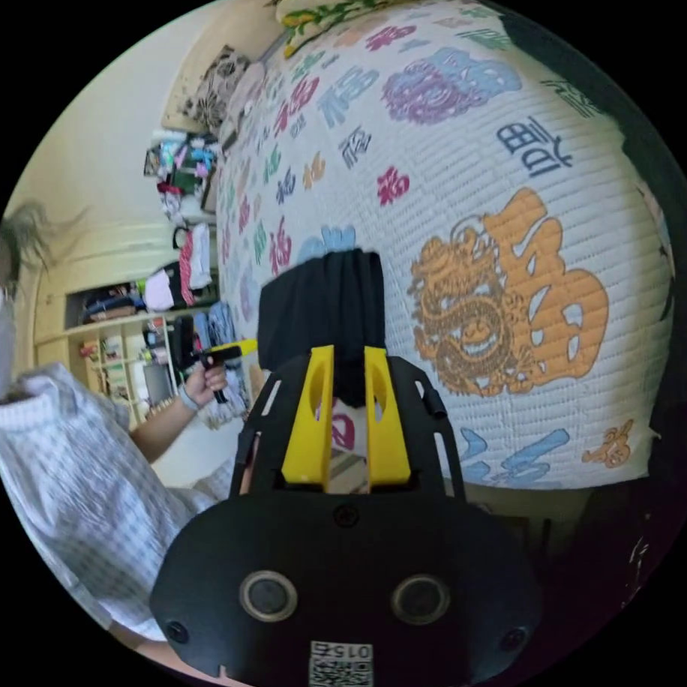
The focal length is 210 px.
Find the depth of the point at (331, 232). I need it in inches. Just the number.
12.2

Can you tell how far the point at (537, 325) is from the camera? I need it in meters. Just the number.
0.136

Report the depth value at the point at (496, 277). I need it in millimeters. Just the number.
159

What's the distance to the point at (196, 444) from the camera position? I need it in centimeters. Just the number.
232.4

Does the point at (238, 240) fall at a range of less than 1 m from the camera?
Yes

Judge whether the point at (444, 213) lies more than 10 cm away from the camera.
Yes

